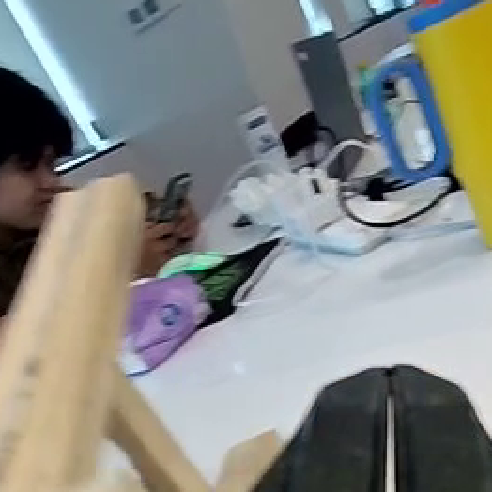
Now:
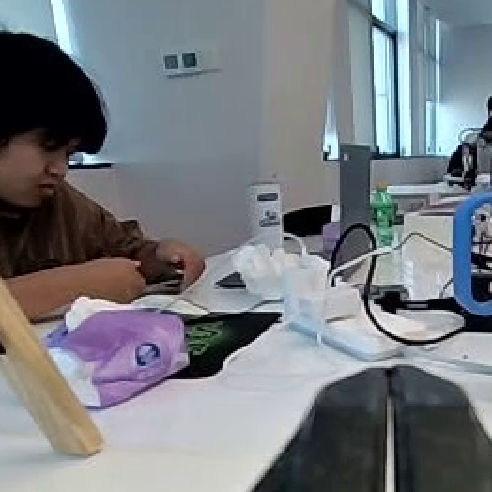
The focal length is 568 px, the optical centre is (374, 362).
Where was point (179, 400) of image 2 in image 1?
[212, 342]
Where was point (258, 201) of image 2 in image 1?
[249, 130]
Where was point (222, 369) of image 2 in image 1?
[242, 304]
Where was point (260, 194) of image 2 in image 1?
[248, 122]
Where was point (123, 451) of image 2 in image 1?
[170, 398]
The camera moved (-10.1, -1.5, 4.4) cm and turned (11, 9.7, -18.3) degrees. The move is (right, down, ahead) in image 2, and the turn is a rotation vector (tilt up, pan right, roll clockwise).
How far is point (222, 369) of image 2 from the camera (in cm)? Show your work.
In image 1: (242, 304)
Lens distortion: small
Without the rotation = (242, 304) rotated by (-11, -9.7, 18.3) degrees = (147, 355)
Parallax in x = 147 − 222 = -75 px
Pixels from centre = 147 − 374 = -227 px
Depth = (focal length × move right − pixels from centre × move ahead) ÷ parallax = (568 × (-10.1) − (-227) × 4.4) ÷ (-75) = (-5736.8 − (-998.8)) ÷ (-75) = -4738 ÷ (-75) = 63.2 cm
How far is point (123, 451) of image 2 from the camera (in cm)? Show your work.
In image 1: (170, 398)
Lens distortion: small
Without the rotation = (170, 398) rotated by (-11, -9.7, 18.3) degrees = (29, 426)
Parallax in x = 29 − 123 = -94 px
Pixels from centre = 29 − 374 = -345 px
Depth = (focal length × move right − pixels from centre × move ahead) ÷ parallax = (568 × (-10.1) − (-345) × 4.4) ÷ (-94) = (-5736.8 − (-1518)) ÷ (-94) = -4218.8 ÷ (-94) = 44.9 cm
